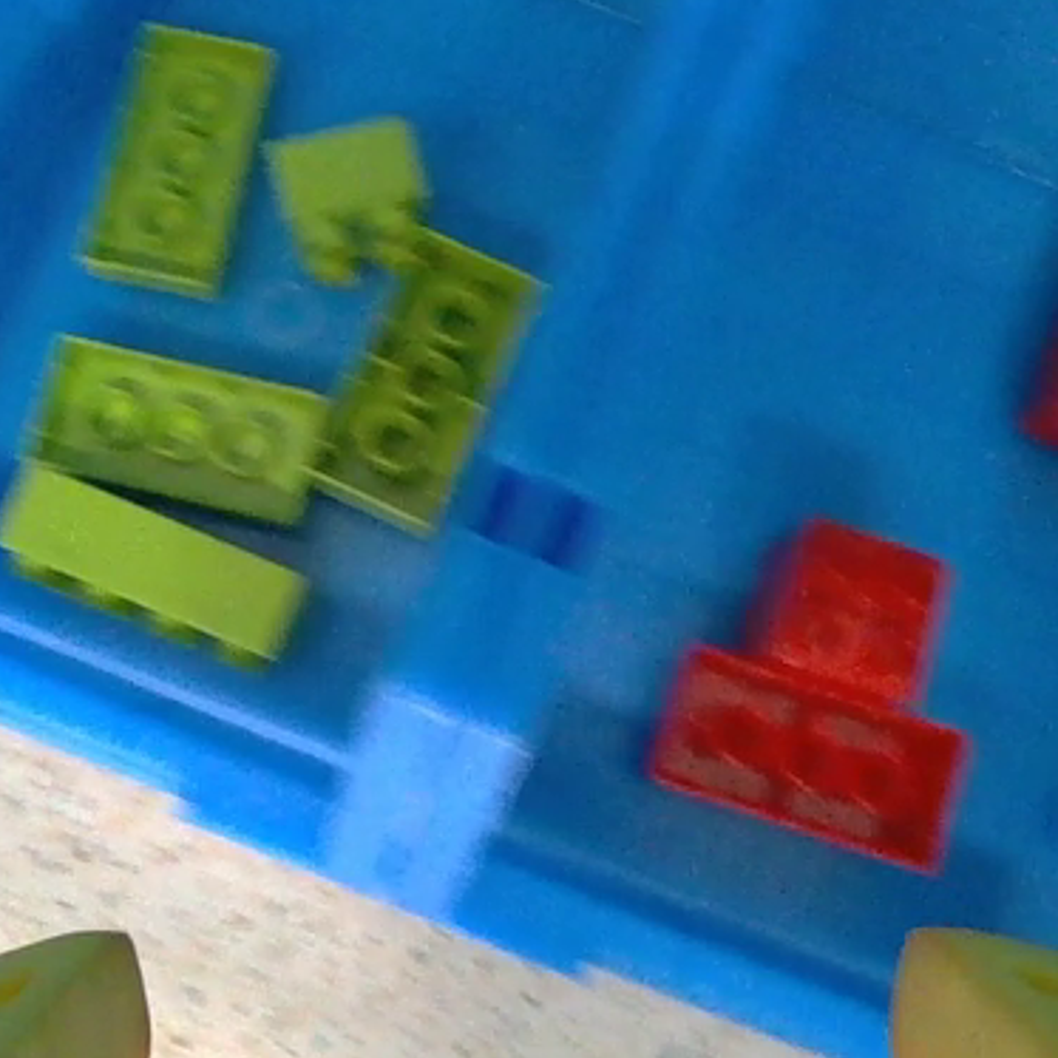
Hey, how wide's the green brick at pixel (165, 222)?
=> 3.3 cm
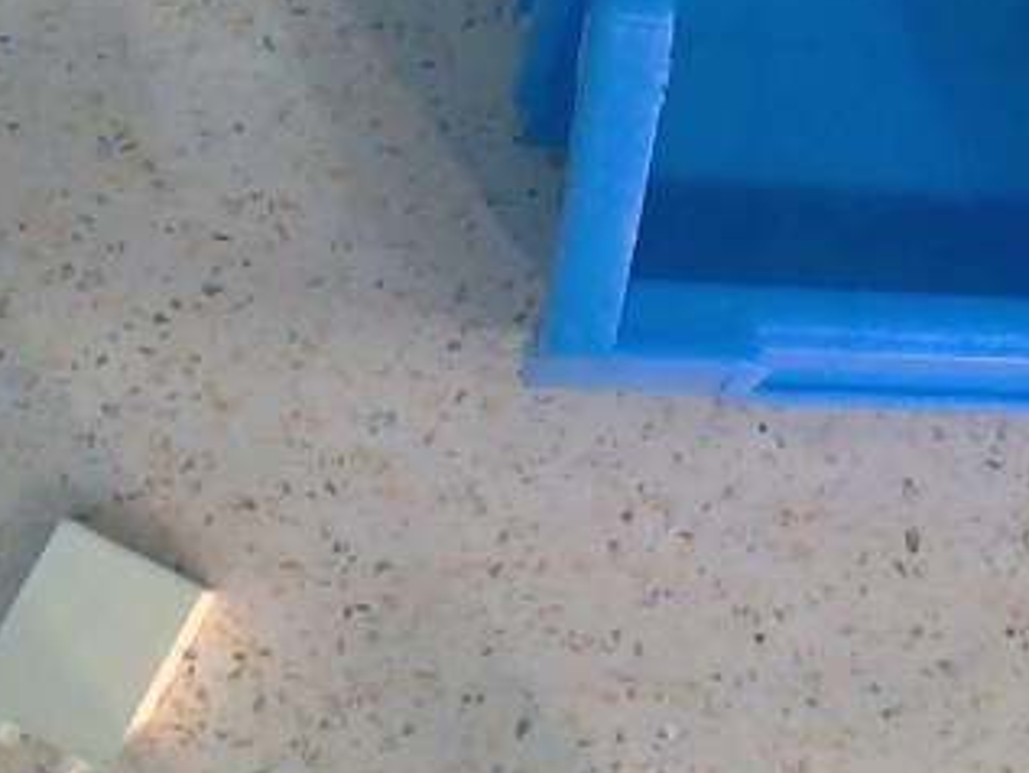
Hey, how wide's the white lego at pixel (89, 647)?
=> 3.2 cm
